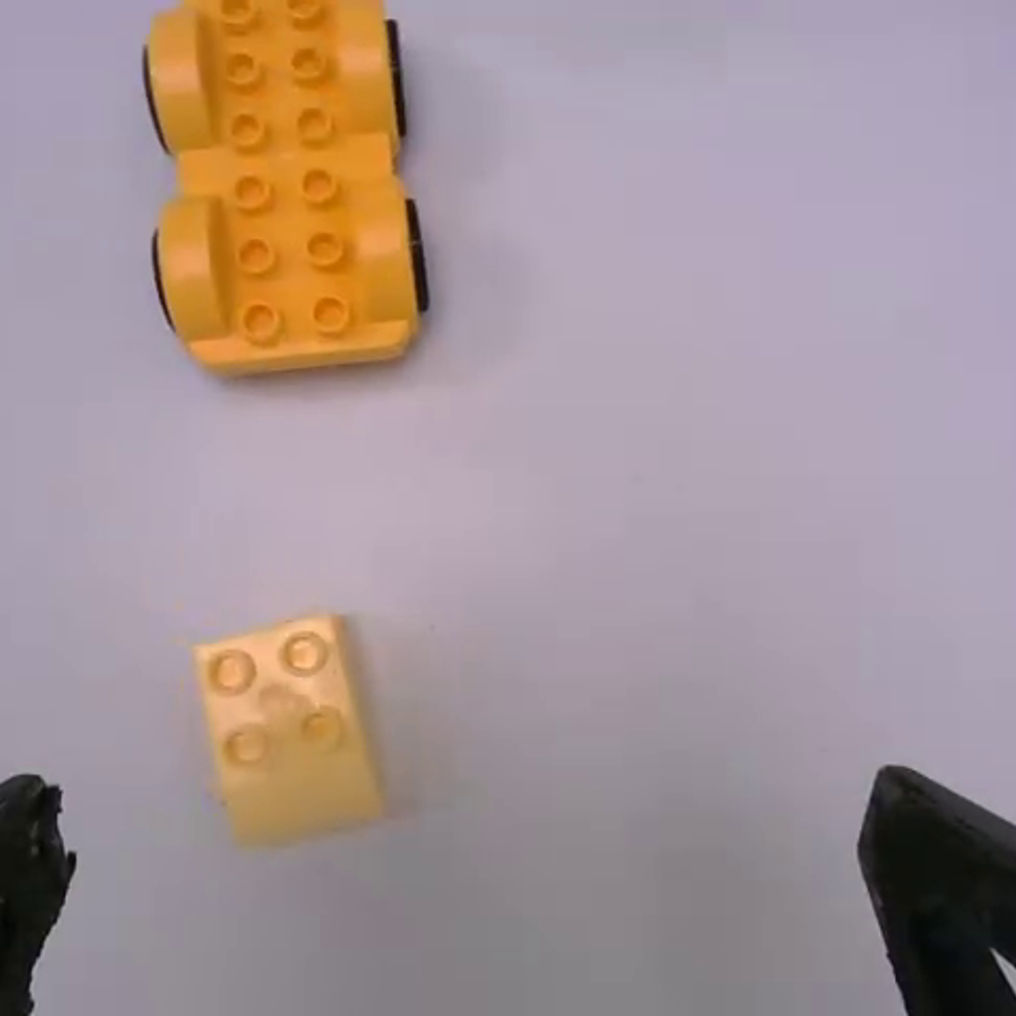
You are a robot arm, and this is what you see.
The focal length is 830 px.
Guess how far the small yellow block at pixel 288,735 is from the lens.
17.5 cm.
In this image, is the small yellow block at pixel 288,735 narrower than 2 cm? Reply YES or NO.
NO.
